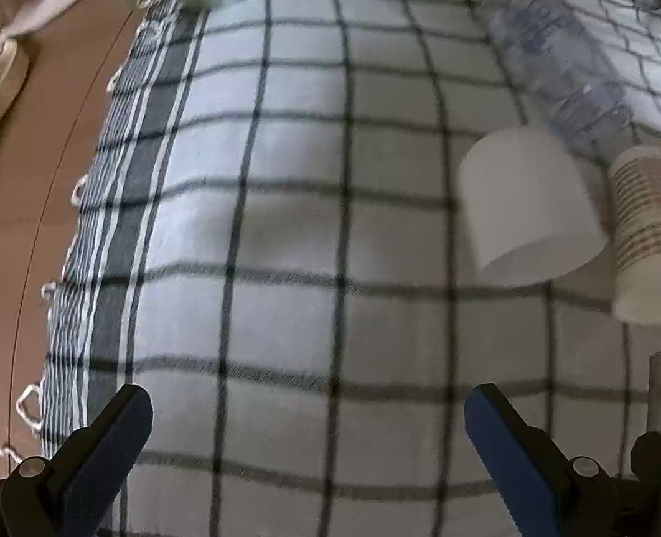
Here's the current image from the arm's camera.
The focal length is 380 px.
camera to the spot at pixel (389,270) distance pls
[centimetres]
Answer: It's 20.3 cm away.
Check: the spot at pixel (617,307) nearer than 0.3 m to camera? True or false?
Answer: true
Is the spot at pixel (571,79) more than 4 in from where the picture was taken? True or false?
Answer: true
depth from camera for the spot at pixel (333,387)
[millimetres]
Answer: It's about 187 mm away.
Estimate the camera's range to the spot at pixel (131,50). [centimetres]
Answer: Close to 27.5 cm.
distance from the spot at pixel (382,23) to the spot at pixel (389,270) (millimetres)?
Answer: approx 207 mm
